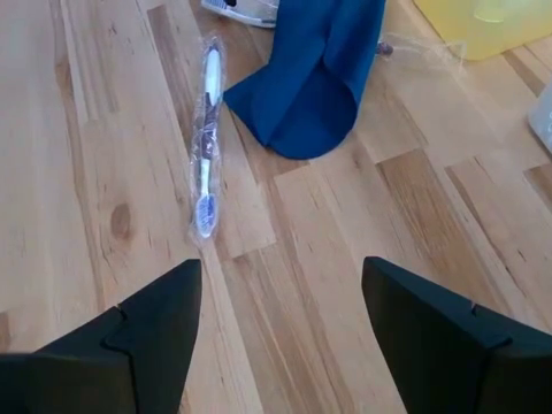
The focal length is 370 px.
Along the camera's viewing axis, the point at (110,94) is 33.6 centimetres out.
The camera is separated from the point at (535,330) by 6.6 centimetres.
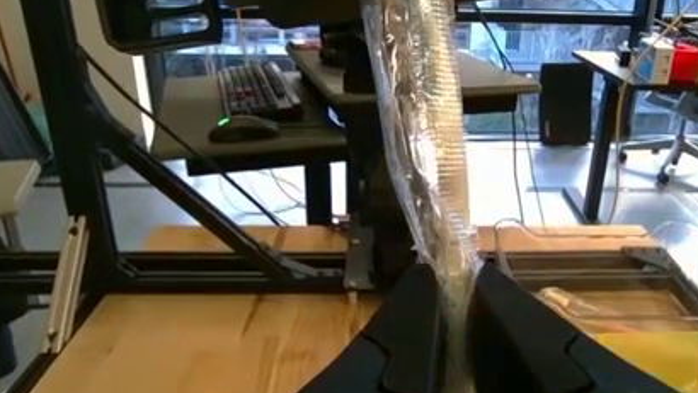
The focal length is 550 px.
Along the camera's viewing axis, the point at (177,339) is 63.1 centimetres out.
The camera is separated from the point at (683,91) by 207.9 centimetres.
